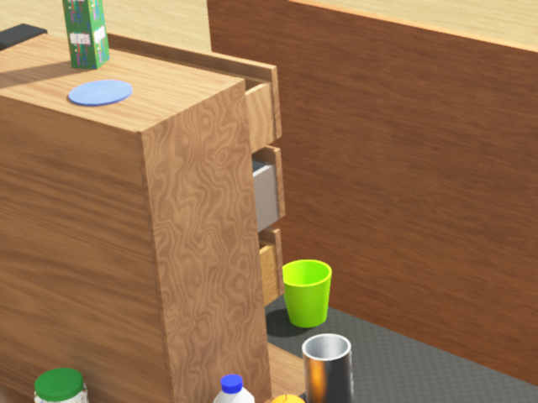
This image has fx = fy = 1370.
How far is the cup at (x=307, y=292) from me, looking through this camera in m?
2.25 m, roughly.

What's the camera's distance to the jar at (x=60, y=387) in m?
I'd say 1.98 m.

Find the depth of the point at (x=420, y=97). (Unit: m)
It's 2.31 m away.

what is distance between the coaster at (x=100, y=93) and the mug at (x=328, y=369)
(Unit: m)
About 0.53 m, straight-line.

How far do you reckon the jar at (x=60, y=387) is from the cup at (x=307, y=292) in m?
My estimate is 0.47 m.

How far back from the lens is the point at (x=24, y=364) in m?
It's about 2.14 m away.

